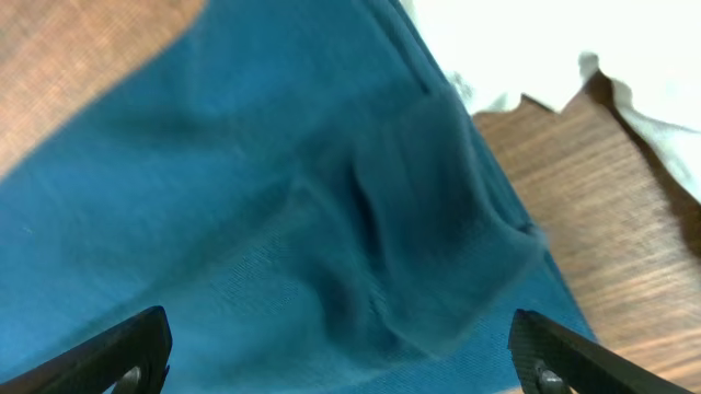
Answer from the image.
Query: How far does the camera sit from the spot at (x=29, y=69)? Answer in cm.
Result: 18.0
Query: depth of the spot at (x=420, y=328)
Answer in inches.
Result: 5.6
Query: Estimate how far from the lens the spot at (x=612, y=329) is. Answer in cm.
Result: 13.2
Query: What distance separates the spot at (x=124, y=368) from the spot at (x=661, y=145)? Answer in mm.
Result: 163
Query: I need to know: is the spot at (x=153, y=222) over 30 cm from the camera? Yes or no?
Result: No
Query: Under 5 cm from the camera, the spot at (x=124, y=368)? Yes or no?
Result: No
